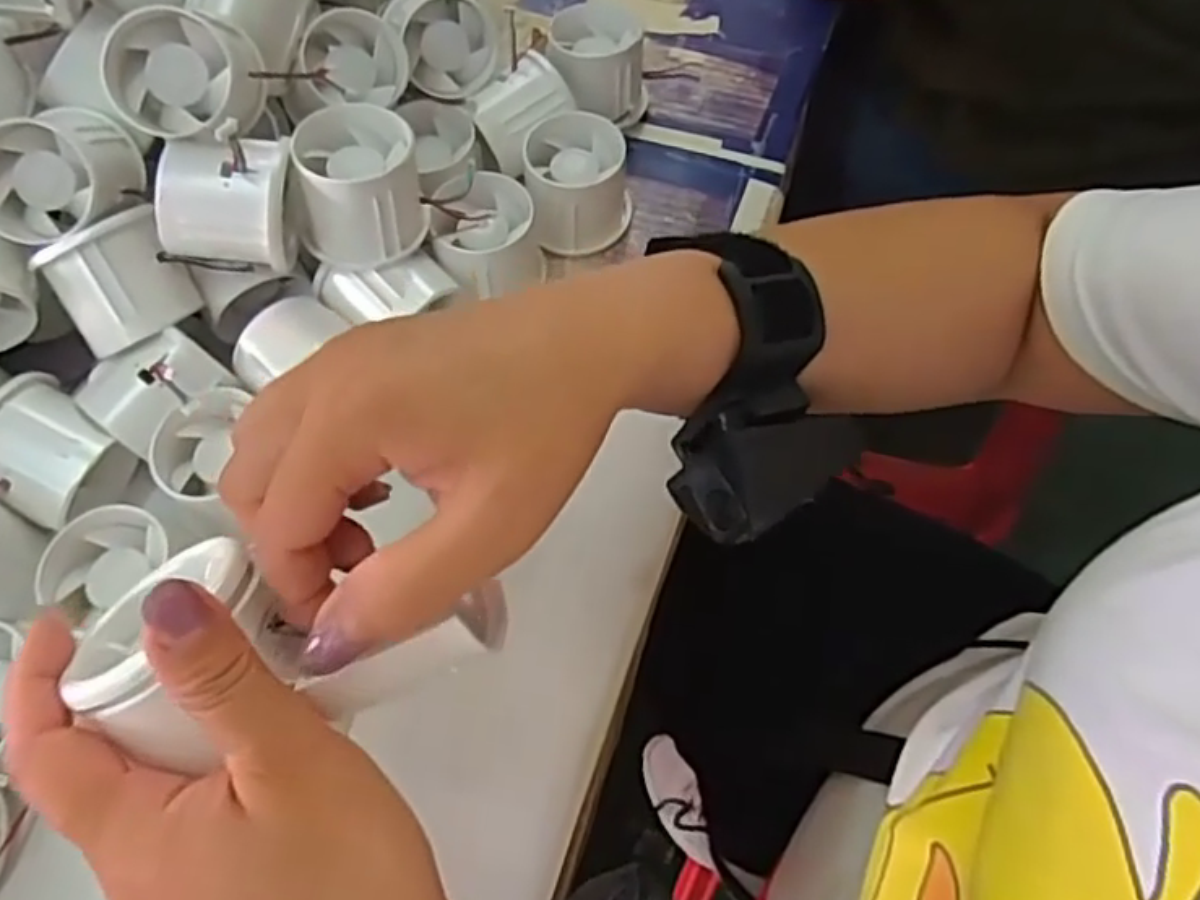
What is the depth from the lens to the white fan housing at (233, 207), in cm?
39.5
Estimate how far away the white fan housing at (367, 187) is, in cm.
41.1
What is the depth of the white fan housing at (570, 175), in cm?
46.8
